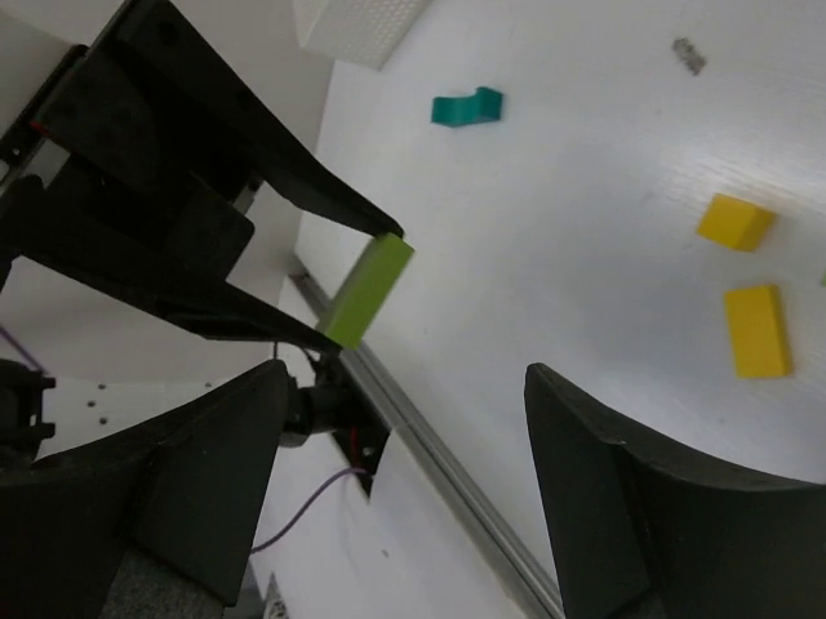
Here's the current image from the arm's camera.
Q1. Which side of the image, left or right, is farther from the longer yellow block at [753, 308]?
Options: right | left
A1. left

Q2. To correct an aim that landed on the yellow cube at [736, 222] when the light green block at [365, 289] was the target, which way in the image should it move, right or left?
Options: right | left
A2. left

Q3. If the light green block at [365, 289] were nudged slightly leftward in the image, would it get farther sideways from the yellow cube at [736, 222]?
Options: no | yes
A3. yes

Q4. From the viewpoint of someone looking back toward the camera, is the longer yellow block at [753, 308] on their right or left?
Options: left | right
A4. left

